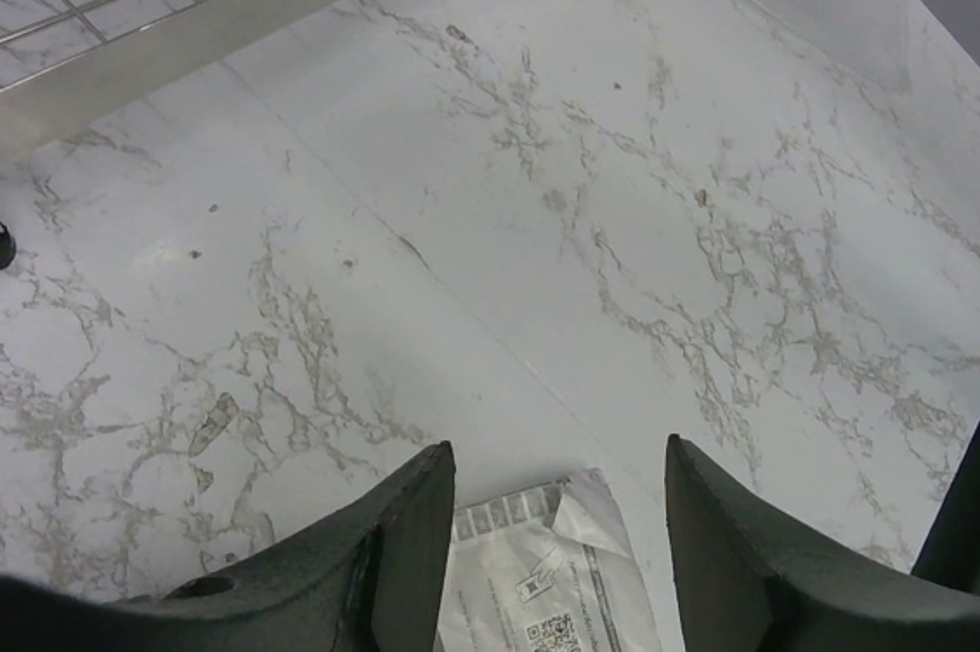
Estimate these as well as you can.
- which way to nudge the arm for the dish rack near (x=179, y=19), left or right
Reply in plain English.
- To reach the dish rack, the hand has to go left.
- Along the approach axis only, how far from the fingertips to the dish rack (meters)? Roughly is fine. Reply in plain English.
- The forward distance from the fingertips along the approach axis to the dish rack is 0.15 metres.
